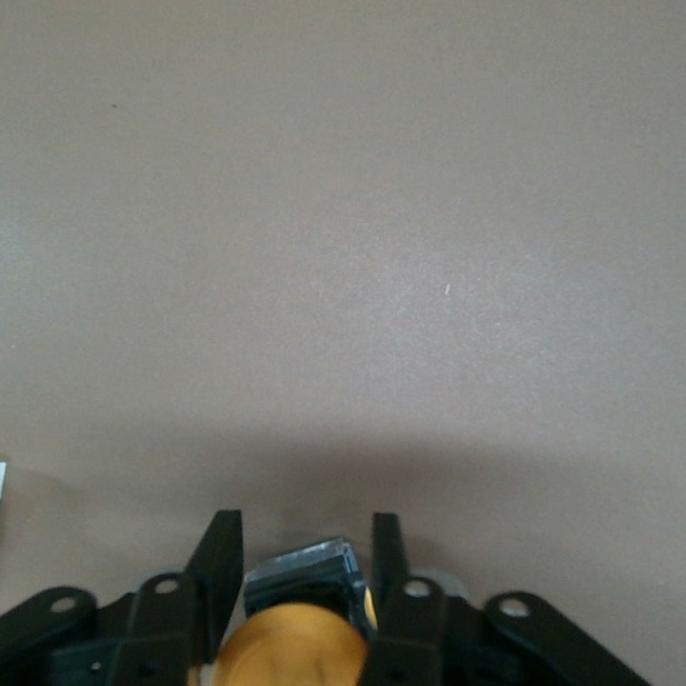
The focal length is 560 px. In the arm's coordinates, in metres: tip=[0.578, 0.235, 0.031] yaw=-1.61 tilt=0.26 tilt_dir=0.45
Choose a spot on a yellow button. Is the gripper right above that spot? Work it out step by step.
Yellow button: pixel (293, 650)
Where the gripper would land: (329, 520)
Gap right in the picture ≈ 0.003 m
Gap up in the picture ≈ -0.015 m
Picture right, in the arm's axes = (cos(yaw), sin(yaw)) = (cos(-1.61), sin(-1.61)) = (-0.039, -0.999)
Picture up, in the arm's axes = (-sin(yaw), cos(yaw)) = (0.999, -0.039)
Move = gap right · picture right + gap up · picture up = 0.003 · (-0.039, -0.999) + (-0.015) · (0.999, -0.039) = (-0.015, -0.002) m
Goal = tip + move = (0.578, 0.235) + (-0.015, -0.002) = (0.563, 0.233) m
Length of the move = √((-0.015)² + (-0.002)²) = 0.015 m
Lined up (within 0.02 m)? 0.015 < 0.02, so yes
